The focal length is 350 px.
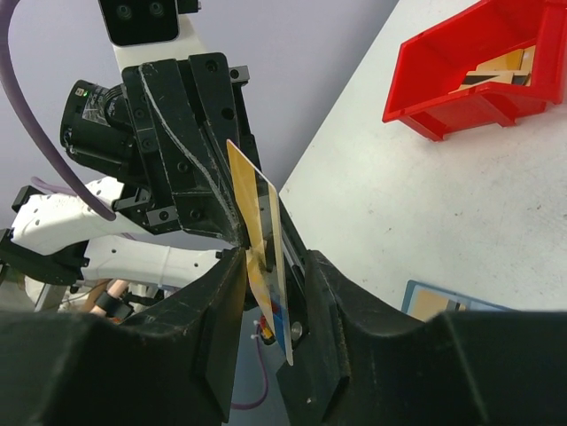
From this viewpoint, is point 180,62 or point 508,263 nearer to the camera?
point 180,62

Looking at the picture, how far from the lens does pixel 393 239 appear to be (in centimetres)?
47.3

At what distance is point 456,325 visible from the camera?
0.033m

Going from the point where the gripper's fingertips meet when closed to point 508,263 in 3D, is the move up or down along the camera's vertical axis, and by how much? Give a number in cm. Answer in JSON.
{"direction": "down", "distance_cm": 3.1}

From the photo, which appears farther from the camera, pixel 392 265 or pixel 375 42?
pixel 375 42

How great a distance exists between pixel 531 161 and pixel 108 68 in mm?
673

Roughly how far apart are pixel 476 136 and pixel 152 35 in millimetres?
373

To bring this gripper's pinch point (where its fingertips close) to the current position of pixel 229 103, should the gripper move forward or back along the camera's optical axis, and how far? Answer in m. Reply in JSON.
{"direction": "forward", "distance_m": 0.046}

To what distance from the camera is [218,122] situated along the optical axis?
189 mm

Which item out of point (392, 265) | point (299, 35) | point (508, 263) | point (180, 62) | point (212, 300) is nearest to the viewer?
point (212, 300)

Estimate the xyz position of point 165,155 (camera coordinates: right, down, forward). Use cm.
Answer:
(-6.5, -3.1, 19.4)

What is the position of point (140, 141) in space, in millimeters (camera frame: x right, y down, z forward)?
(-85, -42, 208)

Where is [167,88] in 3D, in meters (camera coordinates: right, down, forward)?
(-0.062, -0.067, 0.189)

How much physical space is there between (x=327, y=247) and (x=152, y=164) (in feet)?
1.356

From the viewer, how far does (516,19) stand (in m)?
0.376

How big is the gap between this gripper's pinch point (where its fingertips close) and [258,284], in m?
0.016

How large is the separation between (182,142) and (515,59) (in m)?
0.415

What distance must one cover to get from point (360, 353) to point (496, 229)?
0.377 meters

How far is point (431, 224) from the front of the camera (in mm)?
428

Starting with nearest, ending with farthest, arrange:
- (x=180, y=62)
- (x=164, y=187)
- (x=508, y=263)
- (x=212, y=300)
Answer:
(x=212, y=300)
(x=180, y=62)
(x=164, y=187)
(x=508, y=263)

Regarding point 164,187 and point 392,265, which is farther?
point 392,265

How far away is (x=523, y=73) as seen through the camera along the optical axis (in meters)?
0.383

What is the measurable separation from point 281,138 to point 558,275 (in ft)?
1.957

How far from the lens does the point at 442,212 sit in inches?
16.58

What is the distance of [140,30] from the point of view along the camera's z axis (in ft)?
0.681

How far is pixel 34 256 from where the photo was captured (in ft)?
1.448

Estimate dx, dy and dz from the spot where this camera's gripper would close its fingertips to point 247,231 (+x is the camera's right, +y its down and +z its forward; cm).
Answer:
(-1.2, -1.0, 0.4)
